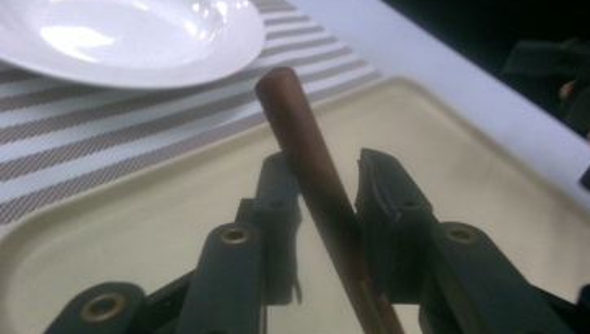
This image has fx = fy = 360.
Query: Would you say point (515, 214) or point (12, 92) is farther from the camera?
Result: It's point (515, 214).
Query: Could you estimate how far point (563, 254) is from the camera?
Result: Estimated at 11 inches.
Query: Which one's further back, point (424, 41) or point (181, 18)?
Result: The farther one is point (424, 41).
Query: Say the depth of point (160, 176).
Result: Approximately 7 inches.
Query: Depth reading at point (95, 134)?
Result: Its depth is about 8 inches.
